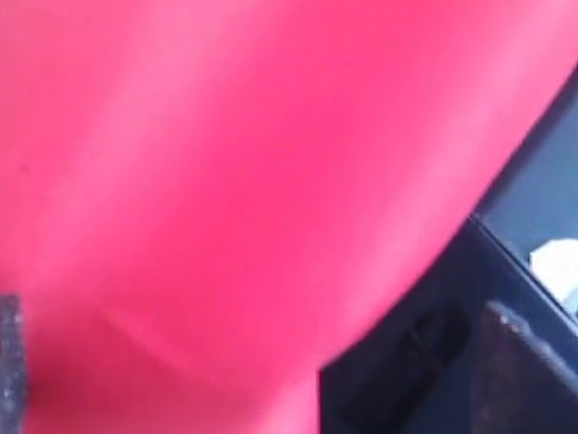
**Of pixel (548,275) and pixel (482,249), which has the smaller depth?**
pixel (482,249)

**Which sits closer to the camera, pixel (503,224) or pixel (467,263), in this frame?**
pixel (467,263)

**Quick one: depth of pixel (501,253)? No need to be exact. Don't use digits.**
two hundred twenty-nine millimetres

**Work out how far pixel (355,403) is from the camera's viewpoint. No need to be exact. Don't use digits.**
two hundred twenty-nine millimetres

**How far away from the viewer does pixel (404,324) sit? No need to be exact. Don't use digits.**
two hundred thirty-one millimetres

